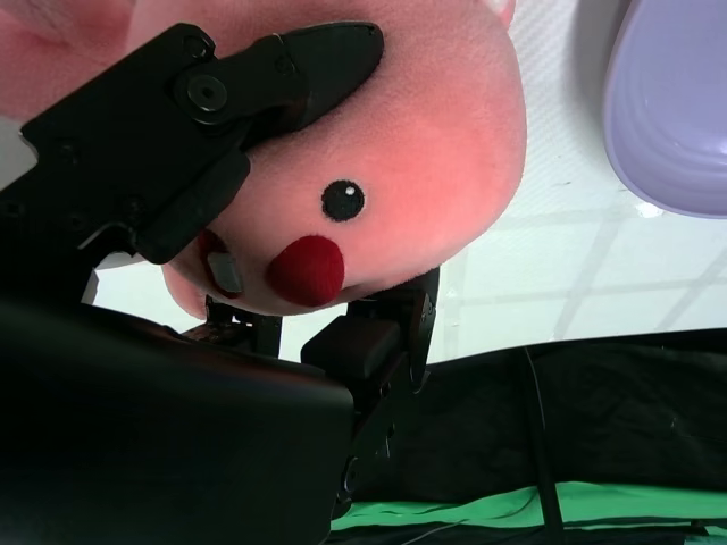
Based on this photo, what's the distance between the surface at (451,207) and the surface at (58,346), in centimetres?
8.0
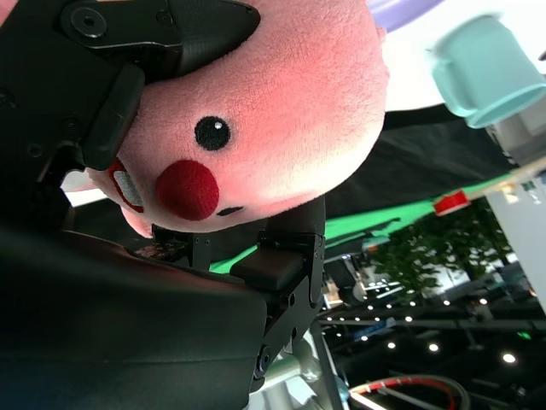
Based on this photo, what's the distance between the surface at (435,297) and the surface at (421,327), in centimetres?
47.5
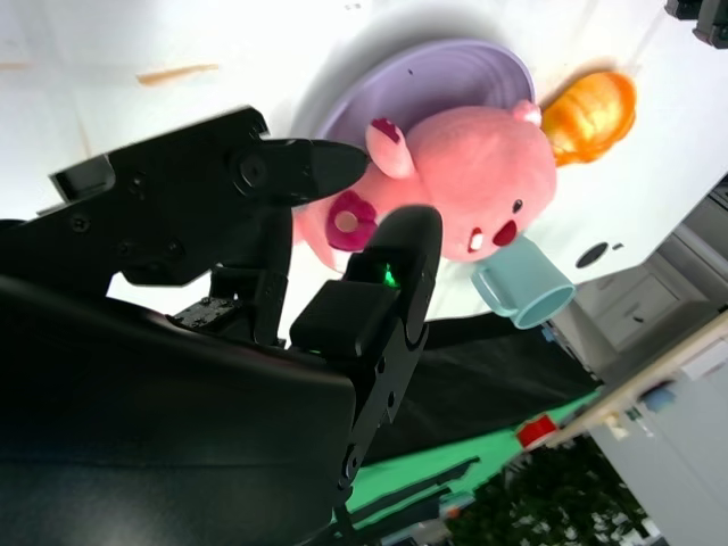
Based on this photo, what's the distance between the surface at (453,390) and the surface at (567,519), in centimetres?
422.9
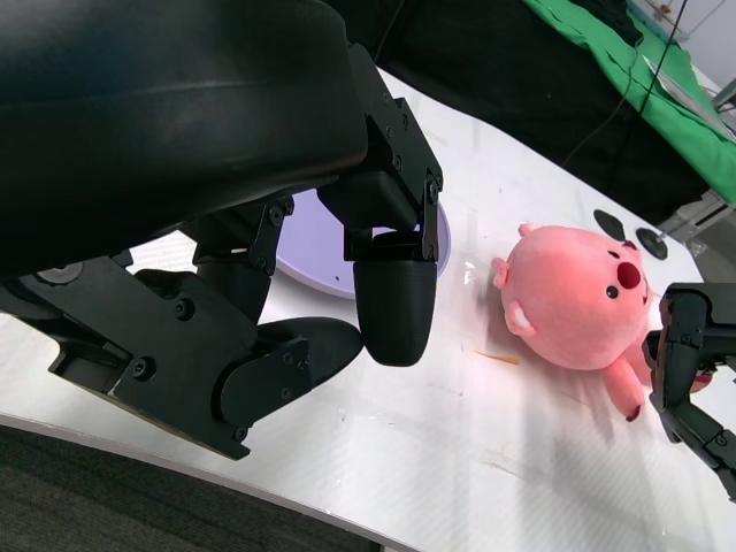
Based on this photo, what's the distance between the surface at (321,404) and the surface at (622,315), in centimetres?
21.5
